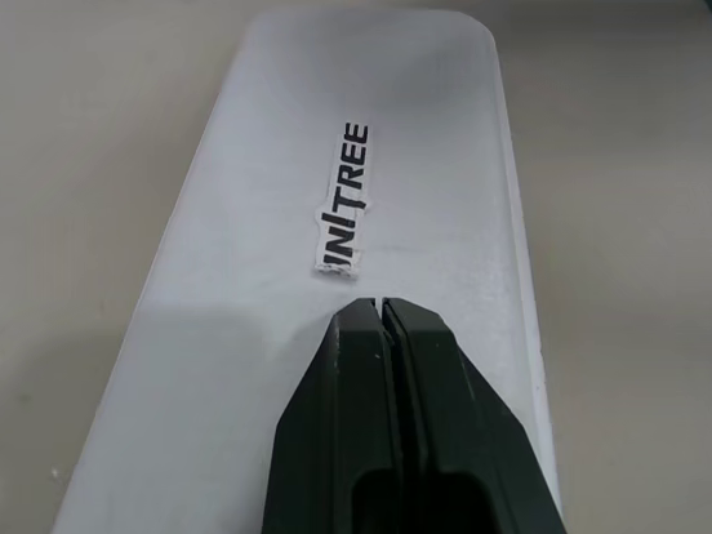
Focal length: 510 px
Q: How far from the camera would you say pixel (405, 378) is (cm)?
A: 6.9cm.
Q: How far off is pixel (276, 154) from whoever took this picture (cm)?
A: 12.9cm.
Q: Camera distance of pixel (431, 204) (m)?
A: 0.118m.
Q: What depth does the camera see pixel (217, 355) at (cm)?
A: 10.0cm.
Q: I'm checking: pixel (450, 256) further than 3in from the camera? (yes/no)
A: Yes.
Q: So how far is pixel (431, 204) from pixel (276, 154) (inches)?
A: 1.6in.
